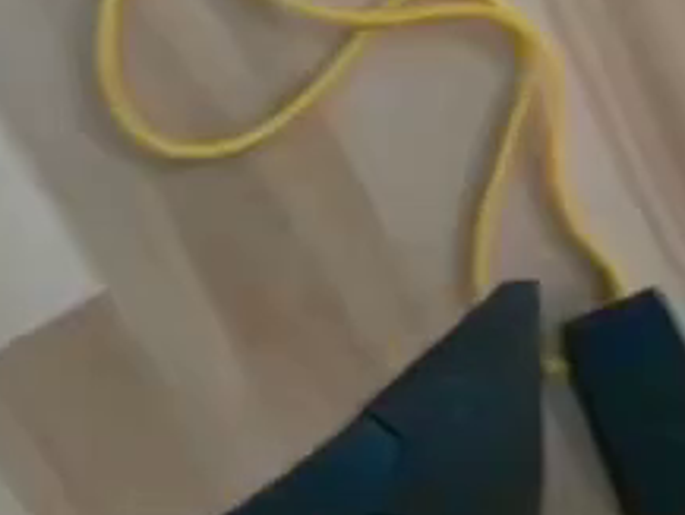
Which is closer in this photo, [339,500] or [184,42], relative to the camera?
[339,500]

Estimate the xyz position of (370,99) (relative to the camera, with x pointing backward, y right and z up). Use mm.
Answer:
(-208, 6, 32)

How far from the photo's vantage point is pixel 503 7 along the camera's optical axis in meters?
0.21

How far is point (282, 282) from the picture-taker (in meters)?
0.21

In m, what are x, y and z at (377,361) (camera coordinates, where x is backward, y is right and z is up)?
(-0.214, 0.008, -0.021)

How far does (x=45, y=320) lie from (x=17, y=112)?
0.129 feet

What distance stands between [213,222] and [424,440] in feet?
0.47

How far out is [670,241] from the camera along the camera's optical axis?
214 millimetres

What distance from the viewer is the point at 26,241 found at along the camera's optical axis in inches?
8.21

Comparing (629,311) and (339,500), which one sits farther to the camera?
(629,311)

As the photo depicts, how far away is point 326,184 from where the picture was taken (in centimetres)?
21.0

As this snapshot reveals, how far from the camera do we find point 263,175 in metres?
0.21

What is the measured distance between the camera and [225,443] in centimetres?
21.4

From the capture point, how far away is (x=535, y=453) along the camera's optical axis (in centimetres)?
8.6

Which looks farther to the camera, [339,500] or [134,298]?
[134,298]

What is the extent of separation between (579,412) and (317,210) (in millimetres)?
70

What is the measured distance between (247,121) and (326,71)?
0.060 feet

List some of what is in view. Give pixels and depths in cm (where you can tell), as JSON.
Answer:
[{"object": "black block", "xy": [632, 412], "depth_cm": 20.3}, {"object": "yellow rubber band", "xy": [320, 45]}]
